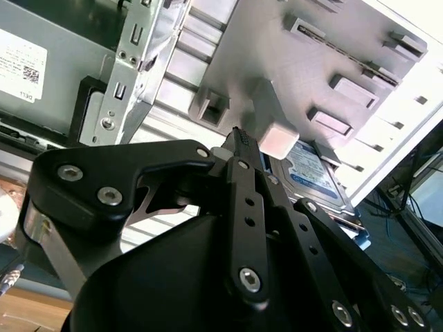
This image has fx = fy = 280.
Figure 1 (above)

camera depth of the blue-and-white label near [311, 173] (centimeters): 30
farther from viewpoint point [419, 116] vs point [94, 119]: point [419, 116]
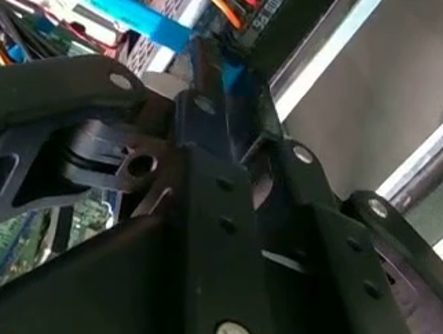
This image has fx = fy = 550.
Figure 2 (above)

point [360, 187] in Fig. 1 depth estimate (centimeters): 43
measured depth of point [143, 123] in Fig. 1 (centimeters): 38
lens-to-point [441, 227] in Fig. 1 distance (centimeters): 142
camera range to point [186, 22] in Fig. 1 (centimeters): 31
